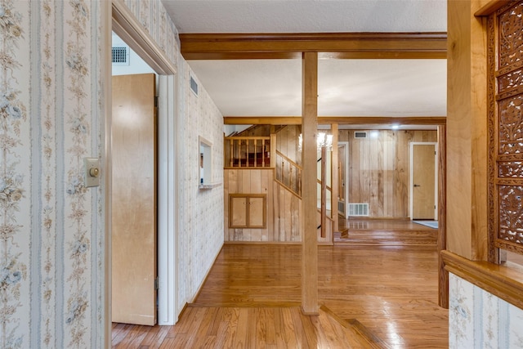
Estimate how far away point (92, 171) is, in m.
0.96
